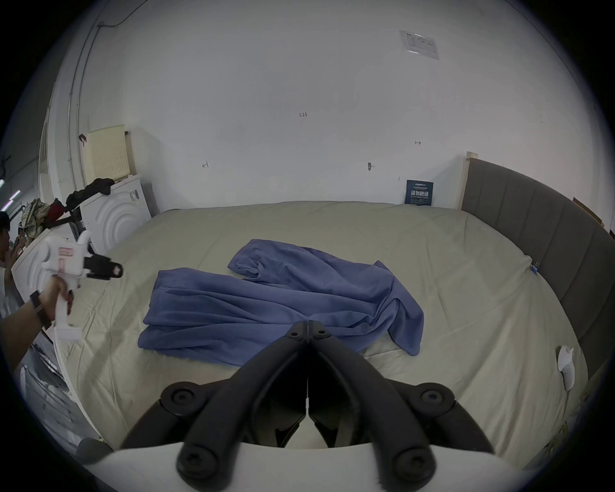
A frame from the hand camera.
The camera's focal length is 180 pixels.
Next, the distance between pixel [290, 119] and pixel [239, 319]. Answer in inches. about 36.5 inches
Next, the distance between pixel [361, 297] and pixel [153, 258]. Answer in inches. about 27.8 inches
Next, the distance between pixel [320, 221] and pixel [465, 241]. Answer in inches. about 22.0 inches
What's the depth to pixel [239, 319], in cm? about 31.3 centimeters
